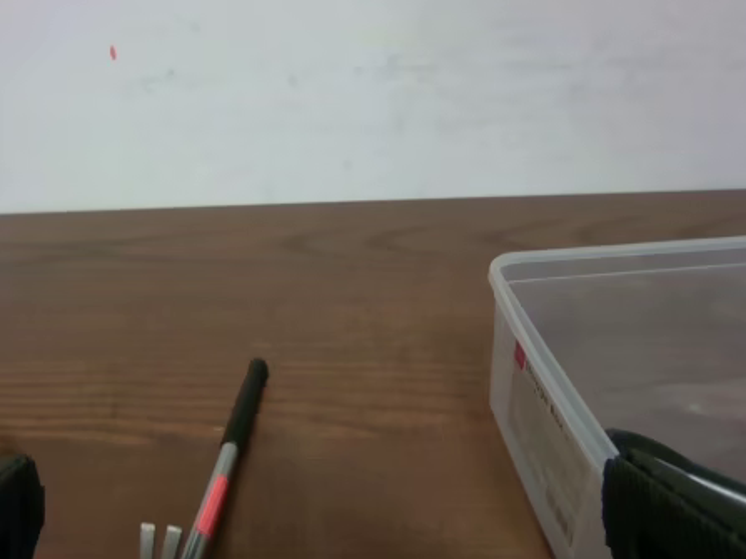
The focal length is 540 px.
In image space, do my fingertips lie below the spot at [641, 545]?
no
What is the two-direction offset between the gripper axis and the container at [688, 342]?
9.2 inches to the right, 4.7 inches down
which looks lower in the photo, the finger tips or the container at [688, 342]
the finger tips
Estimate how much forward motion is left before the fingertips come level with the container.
about 9.3 inches
